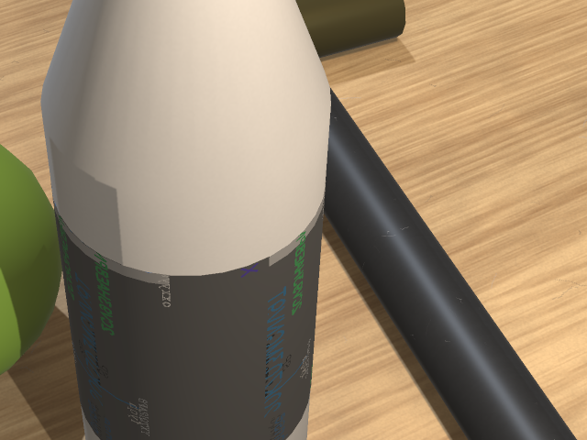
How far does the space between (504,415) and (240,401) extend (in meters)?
0.088

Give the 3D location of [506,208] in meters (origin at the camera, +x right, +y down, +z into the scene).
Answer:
(0.071, -0.004, 0.459)

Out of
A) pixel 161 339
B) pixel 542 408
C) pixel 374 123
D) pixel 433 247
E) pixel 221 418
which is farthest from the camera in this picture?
pixel 374 123

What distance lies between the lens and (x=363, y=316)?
425mm

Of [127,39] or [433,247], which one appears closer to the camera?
[127,39]

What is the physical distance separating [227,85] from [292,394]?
0.103m

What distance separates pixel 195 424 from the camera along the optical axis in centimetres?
32.1

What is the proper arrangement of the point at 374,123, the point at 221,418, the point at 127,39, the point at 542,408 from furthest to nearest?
1. the point at 374,123
2. the point at 542,408
3. the point at 221,418
4. the point at 127,39

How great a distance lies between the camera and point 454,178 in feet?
1.534

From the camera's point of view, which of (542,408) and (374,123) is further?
(374,123)

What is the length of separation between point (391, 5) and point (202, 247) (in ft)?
0.796

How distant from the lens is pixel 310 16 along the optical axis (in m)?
0.487

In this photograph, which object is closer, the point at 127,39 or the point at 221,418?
the point at 127,39

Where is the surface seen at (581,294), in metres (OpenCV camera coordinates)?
(0.091, 0.024, 0.434)

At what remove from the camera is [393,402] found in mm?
403

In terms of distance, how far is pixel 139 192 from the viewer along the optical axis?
0.266 m

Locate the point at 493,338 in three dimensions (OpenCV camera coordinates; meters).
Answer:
(0.057, 0.034, 0.389)

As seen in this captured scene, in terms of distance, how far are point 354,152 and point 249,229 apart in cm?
16.5

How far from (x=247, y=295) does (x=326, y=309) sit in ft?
0.449

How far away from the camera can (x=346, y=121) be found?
0.450 m

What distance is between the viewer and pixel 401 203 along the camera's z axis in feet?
1.393

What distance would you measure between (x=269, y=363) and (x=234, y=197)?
59 mm

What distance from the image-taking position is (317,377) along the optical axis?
408mm
